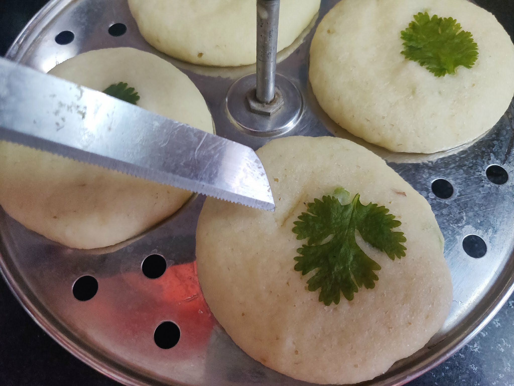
the metal nut on rod at <264, 106> width (mm)	10
the cilantro garnish at <344, 245>_width (mm)	30
the metal base of rod at <275, 110> real width (mm)	26
measured distance the cilantro garnish at <344, 245> to the metal base of rod at <275, 110> (mm)	61
